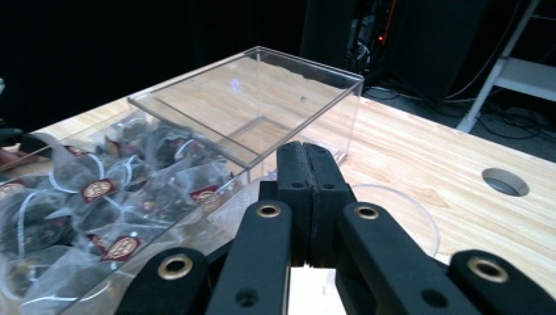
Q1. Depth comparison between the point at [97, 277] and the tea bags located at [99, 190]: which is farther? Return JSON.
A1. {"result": "tea bags located at [99, 190]"}

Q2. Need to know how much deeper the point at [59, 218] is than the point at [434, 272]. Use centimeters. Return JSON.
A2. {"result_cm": 13.9}

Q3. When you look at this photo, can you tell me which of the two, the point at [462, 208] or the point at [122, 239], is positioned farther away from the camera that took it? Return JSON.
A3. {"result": "point at [462, 208]"}

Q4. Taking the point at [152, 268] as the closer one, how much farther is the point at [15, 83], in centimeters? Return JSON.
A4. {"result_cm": 81.3}

